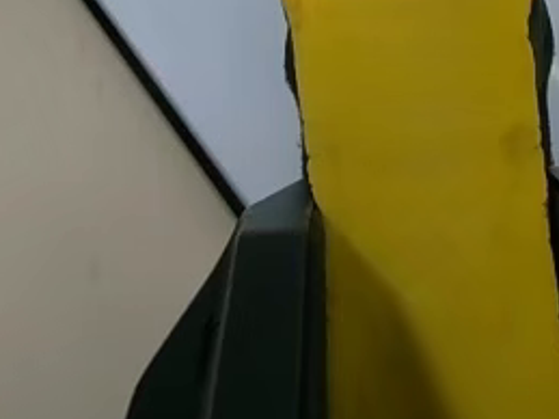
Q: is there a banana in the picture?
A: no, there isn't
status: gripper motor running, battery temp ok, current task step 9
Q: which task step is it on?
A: step 9
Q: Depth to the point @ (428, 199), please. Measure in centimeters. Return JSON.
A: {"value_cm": 8.6}
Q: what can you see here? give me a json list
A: ["yellow piece with rough dark edges", "dark angular part", "beige surface", "black strip", "pale bluish-grey surface"]
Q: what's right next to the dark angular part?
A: a flat yellow piece with rough dark edges is right next to it.
